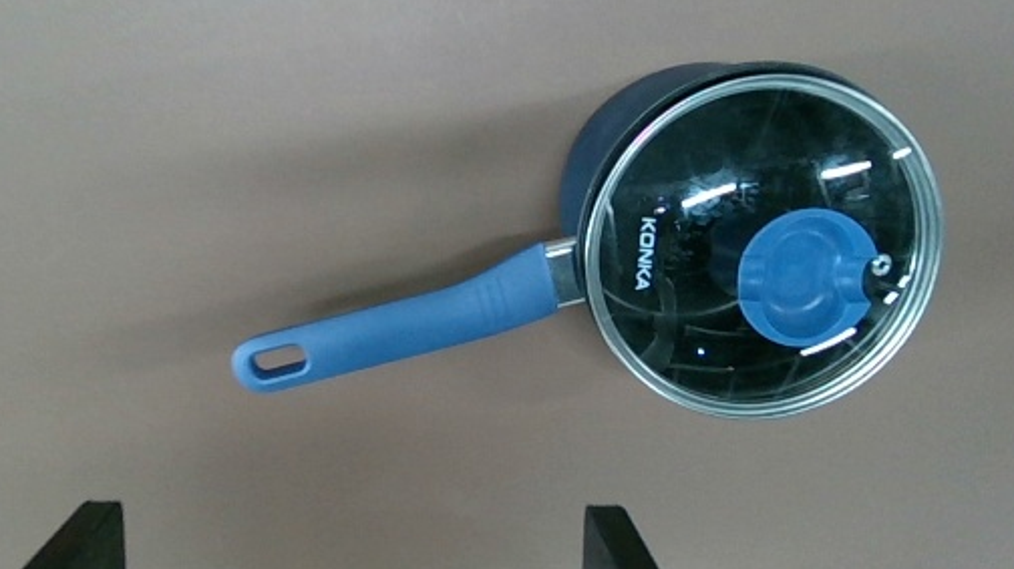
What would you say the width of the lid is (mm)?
170 millimetres.
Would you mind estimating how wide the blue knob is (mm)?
52 millimetres.
